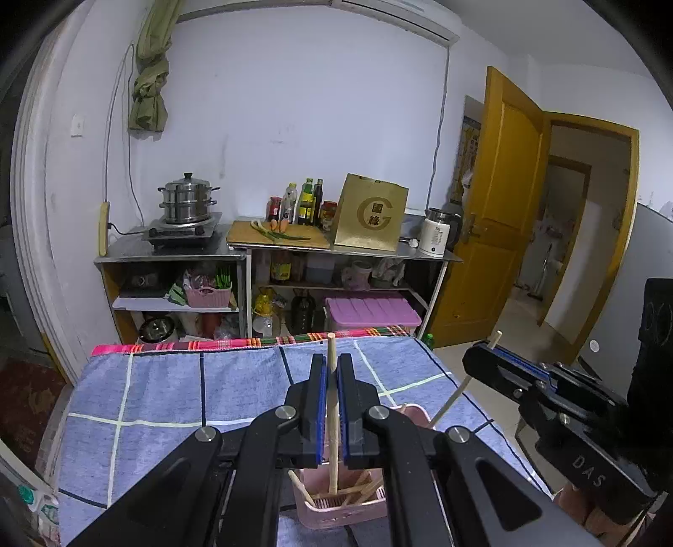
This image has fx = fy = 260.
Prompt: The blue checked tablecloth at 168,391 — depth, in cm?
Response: 35.9 cm

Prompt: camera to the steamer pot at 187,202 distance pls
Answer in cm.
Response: 95.7 cm

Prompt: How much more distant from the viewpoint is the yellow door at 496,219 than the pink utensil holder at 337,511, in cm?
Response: 116.4 cm

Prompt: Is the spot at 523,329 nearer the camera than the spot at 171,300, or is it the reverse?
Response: The spot at 171,300

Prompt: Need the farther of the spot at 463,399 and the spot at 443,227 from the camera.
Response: The spot at 443,227

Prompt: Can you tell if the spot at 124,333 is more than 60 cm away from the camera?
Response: Yes

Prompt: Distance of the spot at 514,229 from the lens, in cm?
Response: 144.2 cm

